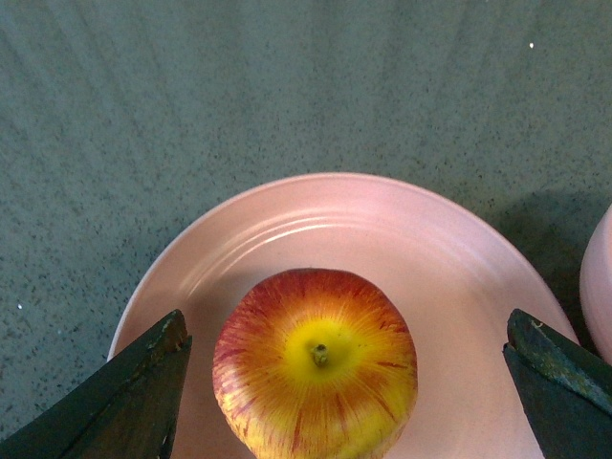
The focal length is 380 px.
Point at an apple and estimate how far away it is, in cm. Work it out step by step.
Location: (316, 356)
Opposite edges: (213, 363), (416, 363)
Apparent span = 416 - 213 = 203 px
Physical span ~ 6.6 cm
Depth = focal length * physical span / apparent span = 380 * 6.6 / 203 = 12.4 cm
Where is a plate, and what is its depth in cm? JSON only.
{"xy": [455, 279], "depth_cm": 19.9}
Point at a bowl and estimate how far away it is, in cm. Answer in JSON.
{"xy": [596, 270], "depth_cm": 15.5}
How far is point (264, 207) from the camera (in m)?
0.21
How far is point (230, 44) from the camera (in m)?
0.35
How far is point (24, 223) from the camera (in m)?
0.24
